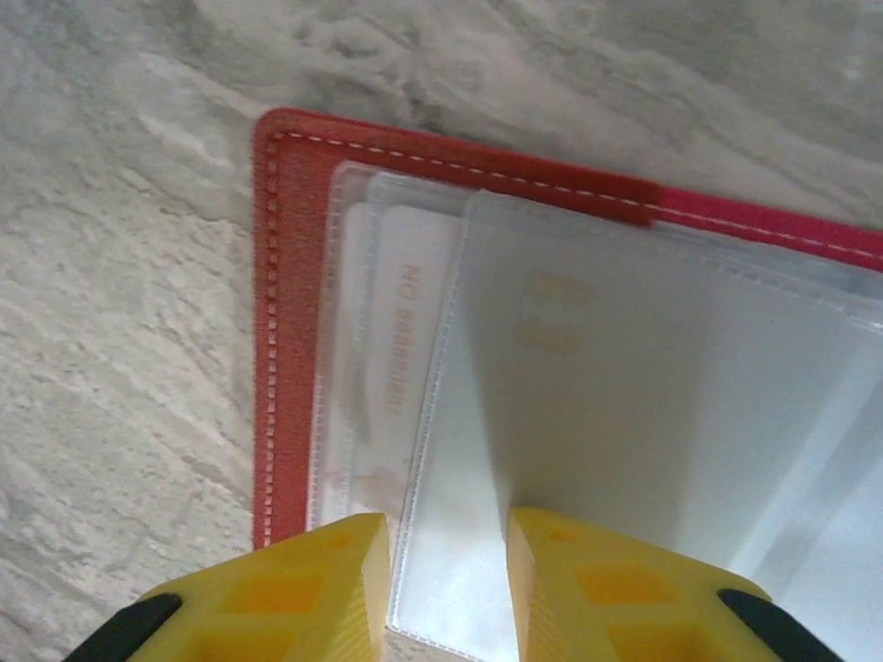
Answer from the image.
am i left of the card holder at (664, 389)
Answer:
Yes.
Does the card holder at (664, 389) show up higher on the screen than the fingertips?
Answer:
Yes.
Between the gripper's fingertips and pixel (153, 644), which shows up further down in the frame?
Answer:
Pixel (153, 644).
